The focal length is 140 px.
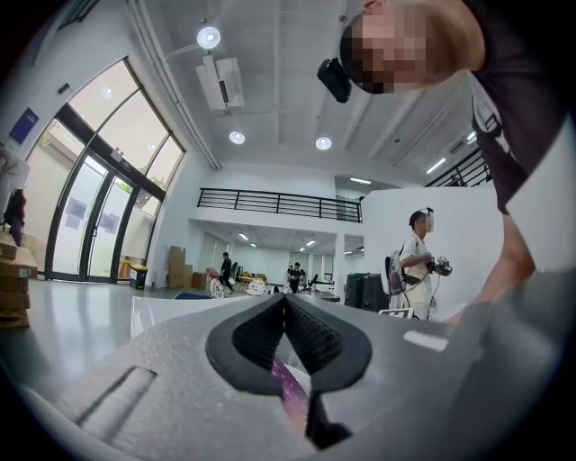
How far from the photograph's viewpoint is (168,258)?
3211 millimetres

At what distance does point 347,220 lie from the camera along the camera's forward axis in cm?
459.2

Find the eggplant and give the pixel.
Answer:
(291, 396)

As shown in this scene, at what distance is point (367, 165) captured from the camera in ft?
16.27

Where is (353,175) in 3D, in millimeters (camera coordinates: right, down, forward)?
(2641, -2119, 4810)

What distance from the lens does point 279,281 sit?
223.00 inches

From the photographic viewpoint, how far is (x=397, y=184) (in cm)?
472.3

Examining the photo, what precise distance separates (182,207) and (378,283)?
5.77m

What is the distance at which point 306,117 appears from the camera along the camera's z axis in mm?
3702

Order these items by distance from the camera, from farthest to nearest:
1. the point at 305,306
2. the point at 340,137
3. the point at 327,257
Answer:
the point at 327,257, the point at 340,137, the point at 305,306

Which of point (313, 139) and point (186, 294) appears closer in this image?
point (186, 294)

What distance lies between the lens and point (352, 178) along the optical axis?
4974mm

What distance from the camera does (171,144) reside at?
3.02m

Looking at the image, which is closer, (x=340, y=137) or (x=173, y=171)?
(x=173, y=171)

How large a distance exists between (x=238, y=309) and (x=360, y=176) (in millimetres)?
5977

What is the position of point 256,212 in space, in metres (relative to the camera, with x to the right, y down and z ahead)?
(-0.950, -0.561, 4.391)

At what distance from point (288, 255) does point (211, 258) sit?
3.36 metres

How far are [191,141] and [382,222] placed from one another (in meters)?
6.65
